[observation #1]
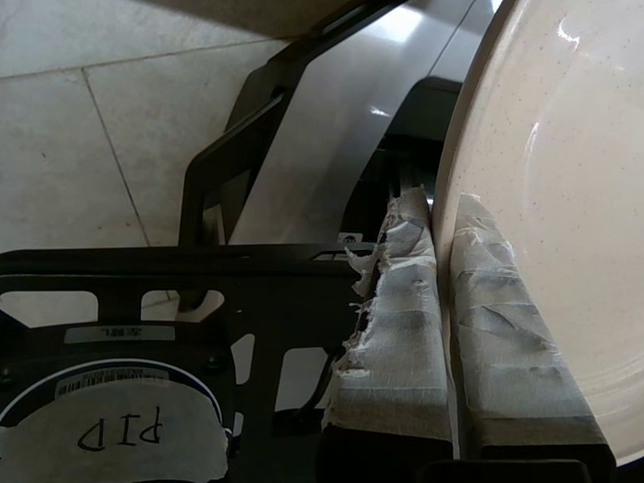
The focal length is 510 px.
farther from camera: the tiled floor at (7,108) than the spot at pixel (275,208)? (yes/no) Yes.
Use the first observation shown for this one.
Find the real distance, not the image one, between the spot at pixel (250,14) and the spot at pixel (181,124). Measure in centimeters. 15.8 centimetres.
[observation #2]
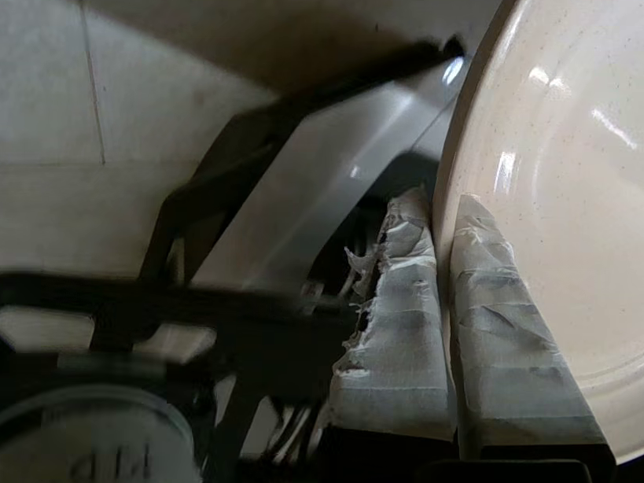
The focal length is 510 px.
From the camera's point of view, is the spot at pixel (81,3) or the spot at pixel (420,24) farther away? The spot at pixel (420,24).
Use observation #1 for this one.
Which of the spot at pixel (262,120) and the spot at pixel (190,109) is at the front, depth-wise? The spot at pixel (262,120).
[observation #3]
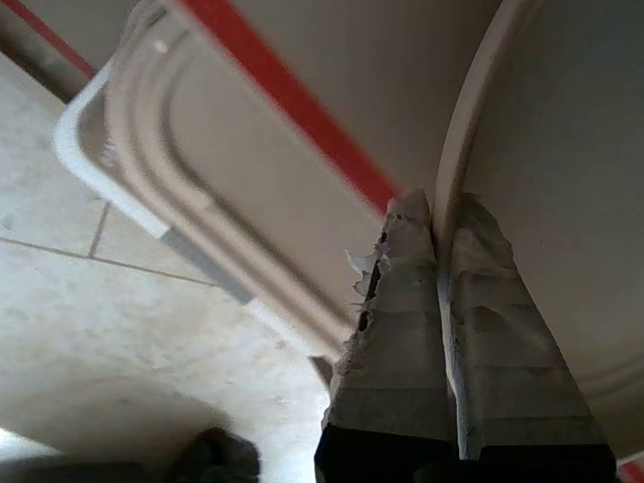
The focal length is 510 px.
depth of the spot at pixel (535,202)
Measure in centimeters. 17.1 centimetres.
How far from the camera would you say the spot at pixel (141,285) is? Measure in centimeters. 64.7 centimetres.
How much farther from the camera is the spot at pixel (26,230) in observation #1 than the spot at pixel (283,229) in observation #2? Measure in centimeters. 19.3 centimetres.
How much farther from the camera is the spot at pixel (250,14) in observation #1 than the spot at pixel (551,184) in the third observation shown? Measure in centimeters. 43.6 centimetres.
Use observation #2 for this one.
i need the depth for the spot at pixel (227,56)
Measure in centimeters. 62.8 centimetres.
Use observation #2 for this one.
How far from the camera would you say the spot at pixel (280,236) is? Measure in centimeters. 48.8 centimetres.
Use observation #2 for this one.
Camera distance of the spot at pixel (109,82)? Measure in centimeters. 61.1 centimetres.
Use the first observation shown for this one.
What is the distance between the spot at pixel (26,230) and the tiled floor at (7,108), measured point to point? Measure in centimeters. 15.3 centimetres.
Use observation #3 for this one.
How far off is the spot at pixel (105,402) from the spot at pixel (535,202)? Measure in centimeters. 65.1 centimetres.
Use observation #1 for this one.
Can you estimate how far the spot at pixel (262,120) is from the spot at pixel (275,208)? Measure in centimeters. 7.8 centimetres.
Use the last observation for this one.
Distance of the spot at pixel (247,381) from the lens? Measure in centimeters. 74.3 centimetres.
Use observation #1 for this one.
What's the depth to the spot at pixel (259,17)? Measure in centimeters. 61.1 centimetres.
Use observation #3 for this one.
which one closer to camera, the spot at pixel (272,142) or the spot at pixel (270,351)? The spot at pixel (272,142).
